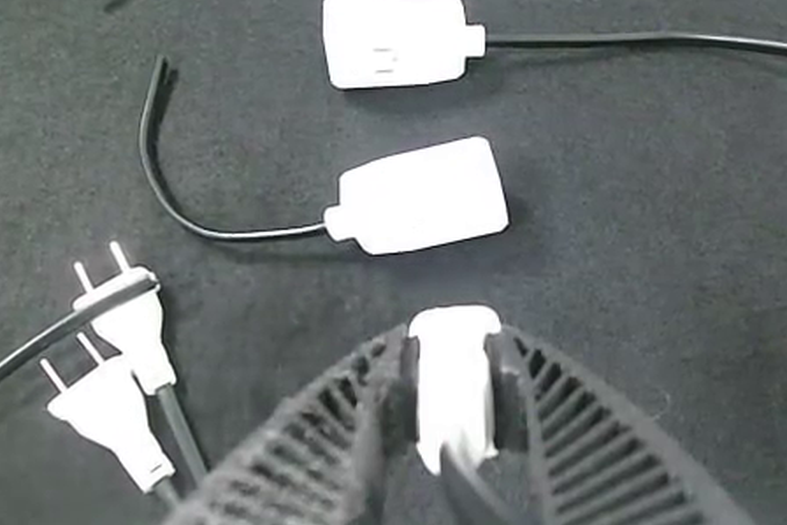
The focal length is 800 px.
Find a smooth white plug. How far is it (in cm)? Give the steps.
Pixel: (429, 197)
Opposite edges: (326, 220), (499, 181)
Span in pixels = sqrt((499 - 326)^2 + (220 - 181)^2) = 177 px
Physical span ≈ 5.5 cm
Distance = focal length * physical span / span in pixels = 800 * 5.5 / 177 = 24.9 cm
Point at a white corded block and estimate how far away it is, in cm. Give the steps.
Pixel: (455, 394)
Opposite edges: (417, 392), (490, 387)
Span in pixels = sqrt((490 - 417)^2 + (392 - 387)^2) = 73 px
Physical span ≈ 1.2 cm
Distance = focal length * physical span / span in pixels = 800 * 1.2 / 73 = 13.2 cm
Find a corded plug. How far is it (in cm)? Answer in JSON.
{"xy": [132, 325], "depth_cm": 23.9}
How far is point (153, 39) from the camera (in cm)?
30.2
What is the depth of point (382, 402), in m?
0.113
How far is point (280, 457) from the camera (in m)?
0.103
